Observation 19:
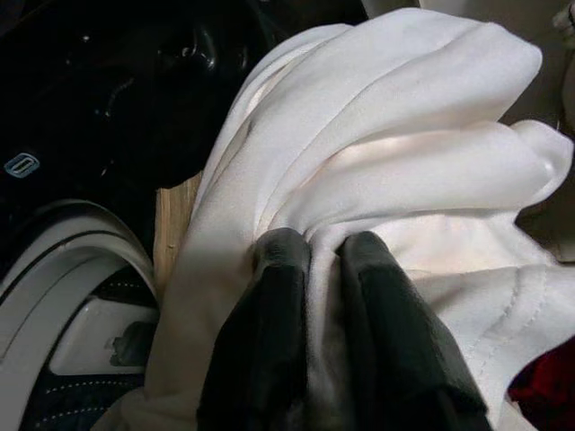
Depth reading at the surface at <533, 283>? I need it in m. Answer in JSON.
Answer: {"answer_m": 0.078}
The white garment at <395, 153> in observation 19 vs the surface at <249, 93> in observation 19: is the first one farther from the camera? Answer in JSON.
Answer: {"answer": false}
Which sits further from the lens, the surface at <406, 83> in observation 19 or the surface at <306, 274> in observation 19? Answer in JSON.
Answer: {"answer": "surface at <406, 83> in observation 19"}
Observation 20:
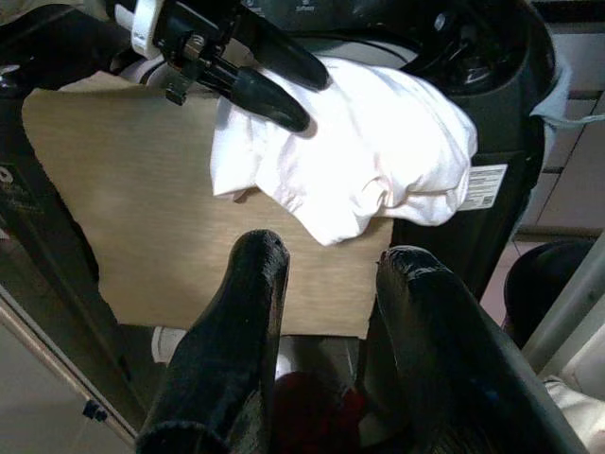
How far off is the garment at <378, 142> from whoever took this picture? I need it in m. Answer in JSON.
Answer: {"answer_m": 0.271}
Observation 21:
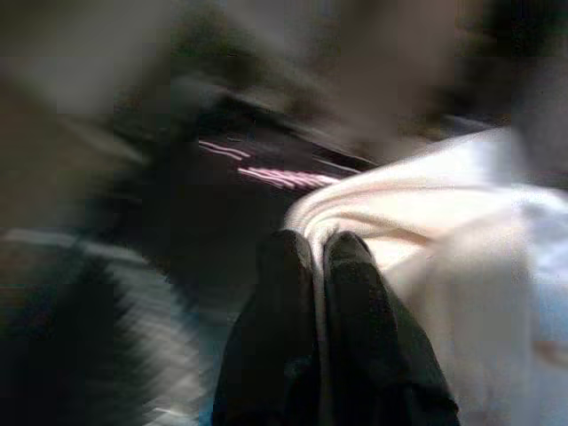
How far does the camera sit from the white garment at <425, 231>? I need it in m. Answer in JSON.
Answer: {"answer_m": 0.098}
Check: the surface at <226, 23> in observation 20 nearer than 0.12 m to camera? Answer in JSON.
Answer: {"answer": false}
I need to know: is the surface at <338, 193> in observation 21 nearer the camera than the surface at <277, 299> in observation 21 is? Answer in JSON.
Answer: {"answer": false}
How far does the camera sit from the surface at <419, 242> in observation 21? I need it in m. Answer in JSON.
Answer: {"answer_m": 0.099}
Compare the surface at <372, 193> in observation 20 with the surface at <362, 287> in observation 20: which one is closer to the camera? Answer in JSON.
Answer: {"answer": "surface at <372, 193> in observation 20"}
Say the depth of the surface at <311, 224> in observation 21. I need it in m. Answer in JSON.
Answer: {"answer_m": 0.098}
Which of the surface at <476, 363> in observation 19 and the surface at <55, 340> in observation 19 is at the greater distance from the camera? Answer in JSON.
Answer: {"answer": "surface at <55, 340> in observation 19"}
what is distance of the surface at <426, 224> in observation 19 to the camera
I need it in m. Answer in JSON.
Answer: {"answer_m": 0.109}
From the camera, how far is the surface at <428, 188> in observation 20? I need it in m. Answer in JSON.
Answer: {"answer_m": 0.280}
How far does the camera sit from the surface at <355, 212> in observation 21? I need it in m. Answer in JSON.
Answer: {"answer_m": 0.098}
